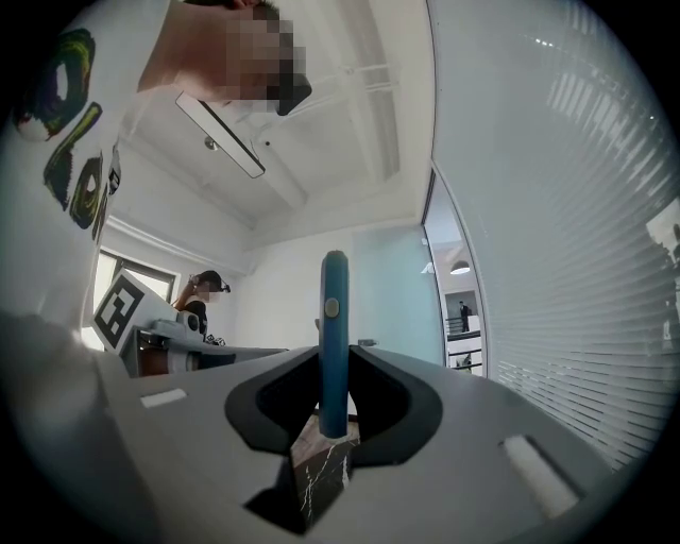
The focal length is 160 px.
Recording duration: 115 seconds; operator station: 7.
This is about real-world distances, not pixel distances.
How far do you reckon the spot at (259, 191) is from the spot at (220, 175)? 0.72 meters.
Which is farther from the spot the photo was taken from, the spot at (310, 166) or the blue utility knife at (334, 341)? The spot at (310, 166).
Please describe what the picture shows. The picture shows a wide-angle view of a black gripper at a slim, upright blue object in a white room, with one person close to the camera at the upper left and another wearing a dark cap in the background.
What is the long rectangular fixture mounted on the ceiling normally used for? Lighting the room
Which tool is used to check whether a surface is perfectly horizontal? A spirit level
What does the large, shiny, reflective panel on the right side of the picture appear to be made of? The panel appears to be made of glass.
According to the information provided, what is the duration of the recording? The duration of the recording is 115 seconds.
Tell me how far it is between the blue utility knife at (334, 341) and the spot at (353, 154). 2.79 meters.
Which one is more in the foreground, the spot at (451, 364) or the spot at (410, 183)? The spot at (451, 364).
